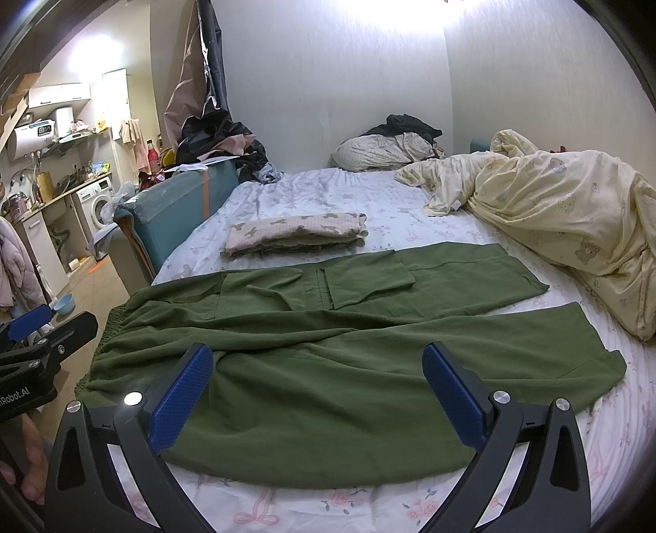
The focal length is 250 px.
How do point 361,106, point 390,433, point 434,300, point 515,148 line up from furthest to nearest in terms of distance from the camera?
point 361,106 > point 515,148 > point 434,300 > point 390,433

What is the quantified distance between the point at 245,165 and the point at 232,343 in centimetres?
124.6

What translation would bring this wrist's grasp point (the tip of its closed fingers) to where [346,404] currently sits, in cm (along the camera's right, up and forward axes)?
(3.1, -11.6, 13.7)

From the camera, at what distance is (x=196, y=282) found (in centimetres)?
50.9

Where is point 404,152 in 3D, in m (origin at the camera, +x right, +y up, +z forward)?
(0.516, 0.728, 1.343)

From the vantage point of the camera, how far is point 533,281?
0.404m

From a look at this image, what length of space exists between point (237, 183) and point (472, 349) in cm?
132.0

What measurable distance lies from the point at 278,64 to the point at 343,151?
0.753m

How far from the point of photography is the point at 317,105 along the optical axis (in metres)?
1.360

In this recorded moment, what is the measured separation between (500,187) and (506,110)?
2.627 ft

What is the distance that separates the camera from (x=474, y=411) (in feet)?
0.199

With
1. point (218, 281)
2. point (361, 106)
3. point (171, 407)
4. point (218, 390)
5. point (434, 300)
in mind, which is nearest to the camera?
point (171, 407)

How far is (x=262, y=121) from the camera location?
139.7 cm

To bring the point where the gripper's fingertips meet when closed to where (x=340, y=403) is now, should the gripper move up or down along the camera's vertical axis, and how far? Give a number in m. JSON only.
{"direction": "down", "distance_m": 0.115}

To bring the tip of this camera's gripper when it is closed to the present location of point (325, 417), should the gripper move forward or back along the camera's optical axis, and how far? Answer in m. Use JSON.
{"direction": "forward", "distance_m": 0.128}

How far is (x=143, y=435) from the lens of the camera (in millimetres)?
47

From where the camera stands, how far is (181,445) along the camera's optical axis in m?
0.215

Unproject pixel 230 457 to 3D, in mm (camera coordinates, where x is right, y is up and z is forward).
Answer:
(-98, -205, 213)

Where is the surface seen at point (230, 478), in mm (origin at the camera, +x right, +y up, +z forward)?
(-98, -227, 198)

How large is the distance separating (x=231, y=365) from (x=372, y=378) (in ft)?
0.596

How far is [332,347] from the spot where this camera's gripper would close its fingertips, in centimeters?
22.7

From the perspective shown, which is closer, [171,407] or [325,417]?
[171,407]

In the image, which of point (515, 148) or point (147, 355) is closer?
point (147, 355)

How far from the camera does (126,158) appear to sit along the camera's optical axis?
84.84 inches

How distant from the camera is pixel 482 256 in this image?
0.507 meters

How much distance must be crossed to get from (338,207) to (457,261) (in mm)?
486

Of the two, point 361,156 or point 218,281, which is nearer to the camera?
point 218,281
